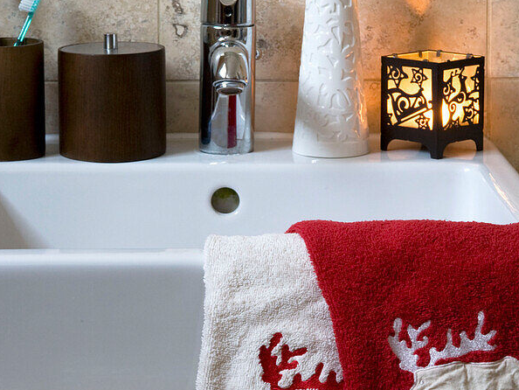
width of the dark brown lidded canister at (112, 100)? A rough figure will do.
0.1 m
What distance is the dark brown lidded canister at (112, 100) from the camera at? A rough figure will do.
1.3 m
